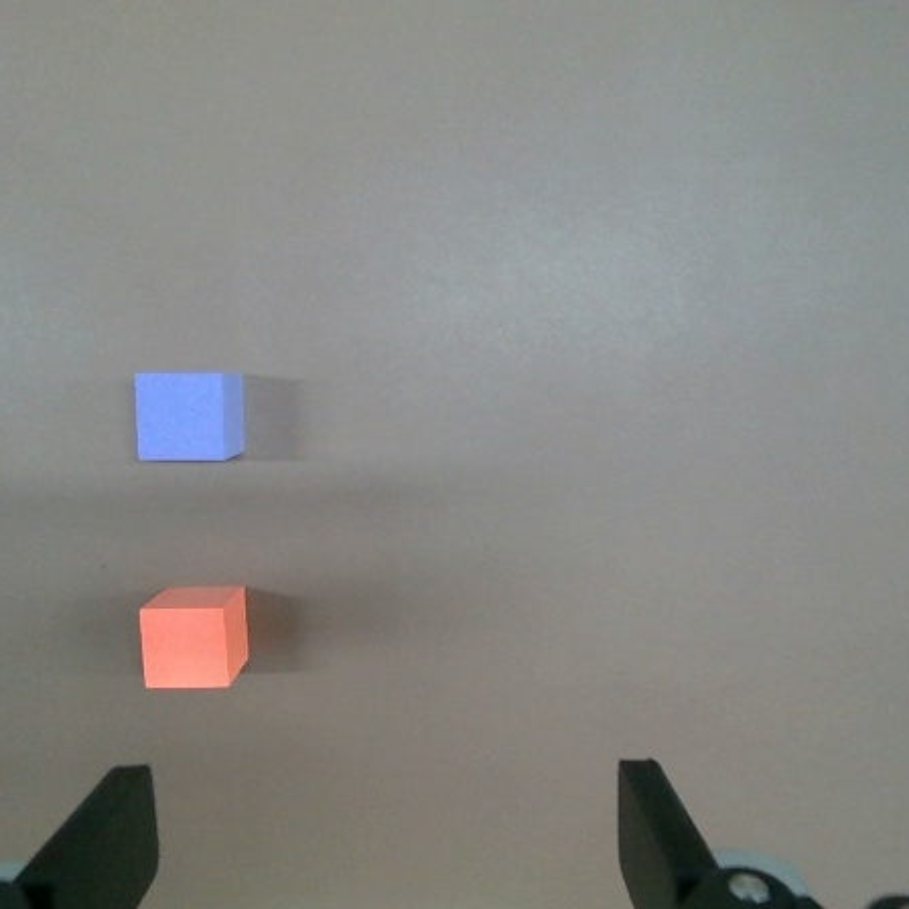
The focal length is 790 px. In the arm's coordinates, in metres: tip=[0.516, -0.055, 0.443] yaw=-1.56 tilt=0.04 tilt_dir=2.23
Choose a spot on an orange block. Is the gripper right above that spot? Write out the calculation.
Orange block: pixel (193, 627)
Spot straight below the gripper: (438, 486)
Error right in the picture: about -0.176 m
Error up in the picture: about -0.092 m
Picture right, in the arm's axes = (cos(yaw), sin(yaw)) = (cos(-1.56), sin(-1.56)) = (0.011, -1.000)
Picture up, in the arm's axes = (-sin(yaw), cos(yaw)) = (1.000, 0.011)
Move = error right * picture right + error up * picture up = -0.176 * (0.011, -1.000) + (-0.092) * (1.000, 0.011) = (-0.094, 0.175) m
Target = tip + move = (0.516, -0.055) + (-0.094, 0.175) = (0.422, 0.120) m
Distance to move = sqrt((-0.094)^2 + 0.175^2) = 0.199 m
Lined up (within 0.02 m)? 0.199 >= 0.02, so no
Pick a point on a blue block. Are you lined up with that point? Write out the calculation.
Blue block: pixel (187, 410)
Spot straight below the gripper: (438, 486)
Error right in the picture: about -0.169 m
Error up in the picture: about 0.064 m
Picture right, in the arm's axes = (cos(yaw), sin(yaw)) = (cos(-1.56), sin(-1.56)) = (0.011, -1.000)
Picture up, in the arm's axes = (-sin(yaw), cos(yaw)) = (1.000, 0.011)
Move = error right * picture right + error up * picture up = -0.169 * (0.011, -1.000) + 0.064 * (1.000, 0.011) = (0.062, 0.170) m
Target = tip + move = (0.516, -0.055) + (0.062, 0.170) = (0.578, 0.115) m
Distance to move = sqrt(0.062^2 + 0.170^2) = 0.181 m
Lined up (within 0.02 m)? 0.181 >= 0.02, so no
